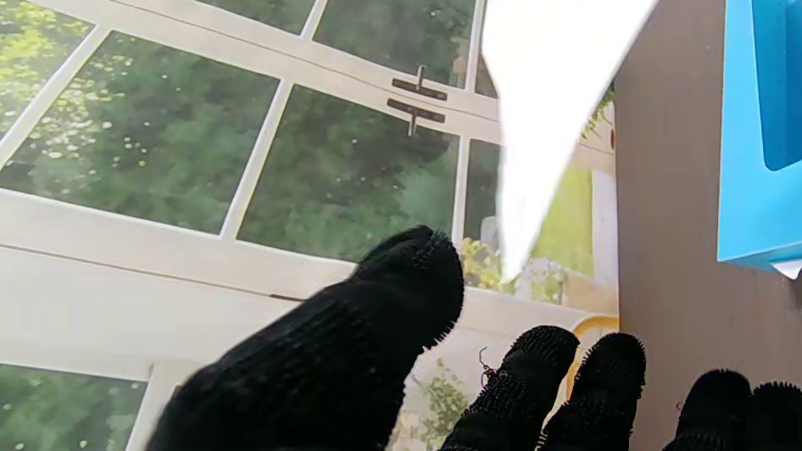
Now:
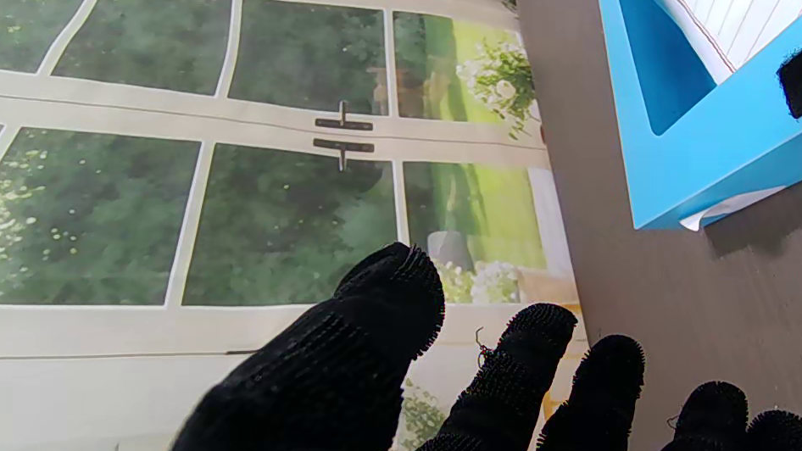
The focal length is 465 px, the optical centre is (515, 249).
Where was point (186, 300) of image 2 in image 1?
[241, 235]
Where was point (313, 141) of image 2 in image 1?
[387, 100]
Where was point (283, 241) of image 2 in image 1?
[342, 195]
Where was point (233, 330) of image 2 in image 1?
[281, 274]
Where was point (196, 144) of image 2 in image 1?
[275, 81]
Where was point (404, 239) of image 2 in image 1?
[458, 218]
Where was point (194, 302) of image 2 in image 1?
[248, 238]
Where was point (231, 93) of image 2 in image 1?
[316, 37]
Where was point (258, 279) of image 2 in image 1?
[312, 228]
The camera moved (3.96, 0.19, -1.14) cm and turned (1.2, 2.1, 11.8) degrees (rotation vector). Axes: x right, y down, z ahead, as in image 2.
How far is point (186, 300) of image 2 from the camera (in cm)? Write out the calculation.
In image 1: (241, 235)
Lens distortion: small
Corrected for the turn = (241, 235) rotated by (-1.2, -2.1, -11.8) degrees = (221, 304)
Parallax in x = 221 - 186 = 35 px
Pixels from centre = 221 - 515 = -294 px
Depth = (focal length * move right - pixels from centre * move ahead) / parallax = (465 * 3.96 - (-294) * (-1.14)) / 35 = (1841.4 - 335.16) / 35 = 1506.24 / 35 = 43.0 cm
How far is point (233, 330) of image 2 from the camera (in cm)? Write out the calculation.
In image 1: (281, 274)
Lens distortion: small
Corrected for the turn = (281, 274) rotated by (-1.2, -2.1, -11.8) degrees = (270, 334)
Parallax in x = 270 - 233 = 37 px
Pixels from centre = 270 - 515 = -245 px
Depth = (focal length * move right - pixels from centre * move ahead) / parallax = (465 * 3.96 - (-245) * (-1.14)) / 37 = (1841.4 - 279.3) / 37 = 1562.1 / 37 = 42.2 cm
